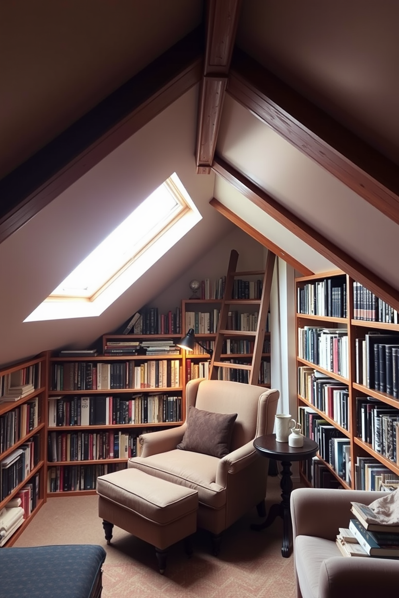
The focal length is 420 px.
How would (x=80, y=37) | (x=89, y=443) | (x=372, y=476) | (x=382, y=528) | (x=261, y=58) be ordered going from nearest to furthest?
1. (x=80, y=37)
2. (x=261, y=58)
3. (x=382, y=528)
4. (x=372, y=476)
5. (x=89, y=443)

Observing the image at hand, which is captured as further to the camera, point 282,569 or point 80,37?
point 282,569

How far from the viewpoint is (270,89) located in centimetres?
139

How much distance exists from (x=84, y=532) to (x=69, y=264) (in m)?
2.00

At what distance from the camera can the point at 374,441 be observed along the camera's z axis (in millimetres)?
2252

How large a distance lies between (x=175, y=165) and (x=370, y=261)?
113 centimetres

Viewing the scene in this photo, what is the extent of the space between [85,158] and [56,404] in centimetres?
290

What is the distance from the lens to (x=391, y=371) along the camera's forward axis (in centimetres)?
209

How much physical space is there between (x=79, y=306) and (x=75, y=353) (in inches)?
27.3

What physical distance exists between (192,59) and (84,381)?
9.97 feet

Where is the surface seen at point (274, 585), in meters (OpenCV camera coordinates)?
(0.42, 1.63, 2.40)

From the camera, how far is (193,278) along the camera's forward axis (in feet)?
14.5

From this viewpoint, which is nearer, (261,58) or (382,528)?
(261,58)

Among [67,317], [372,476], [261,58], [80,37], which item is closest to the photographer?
[80,37]

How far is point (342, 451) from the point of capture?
9.03 ft

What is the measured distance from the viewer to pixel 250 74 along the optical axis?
1403 millimetres

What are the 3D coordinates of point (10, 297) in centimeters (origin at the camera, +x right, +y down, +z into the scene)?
(-90, 0, 201)

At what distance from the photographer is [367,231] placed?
5.94 ft

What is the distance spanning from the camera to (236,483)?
285 centimetres

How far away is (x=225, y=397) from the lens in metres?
3.42

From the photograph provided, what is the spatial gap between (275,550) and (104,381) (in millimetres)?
1957

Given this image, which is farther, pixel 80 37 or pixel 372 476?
pixel 372 476

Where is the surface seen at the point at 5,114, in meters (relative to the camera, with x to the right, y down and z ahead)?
(-0.49, -0.47, 1.06)
